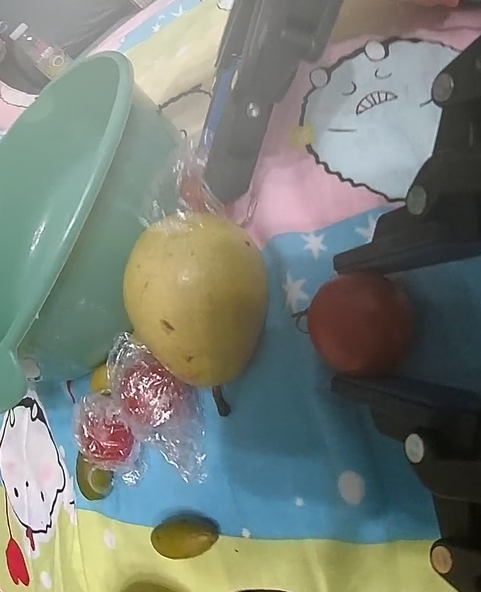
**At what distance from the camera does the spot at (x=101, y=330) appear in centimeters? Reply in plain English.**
16.2 centimetres.

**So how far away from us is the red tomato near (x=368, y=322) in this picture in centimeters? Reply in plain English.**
Looks like 9.8 centimetres.

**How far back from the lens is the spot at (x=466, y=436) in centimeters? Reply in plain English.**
Roughly 6.3 centimetres from the viewpoint.

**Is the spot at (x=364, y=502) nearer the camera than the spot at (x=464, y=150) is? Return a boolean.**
False

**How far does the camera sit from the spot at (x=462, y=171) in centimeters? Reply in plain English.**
6.2 centimetres or so.

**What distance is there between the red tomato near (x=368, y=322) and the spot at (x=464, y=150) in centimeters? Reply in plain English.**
I'd say 5.3 centimetres.

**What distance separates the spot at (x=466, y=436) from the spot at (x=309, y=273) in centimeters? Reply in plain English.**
It comes to 9.0 centimetres.

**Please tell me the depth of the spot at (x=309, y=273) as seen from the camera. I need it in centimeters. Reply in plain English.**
Roughly 14.3 centimetres from the viewpoint.

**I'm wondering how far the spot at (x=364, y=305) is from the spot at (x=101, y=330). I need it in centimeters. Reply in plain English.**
Roughly 11.6 centimetres in a straight line.

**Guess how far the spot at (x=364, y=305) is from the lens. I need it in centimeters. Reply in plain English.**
Its depth is about 9.9 centimetres.

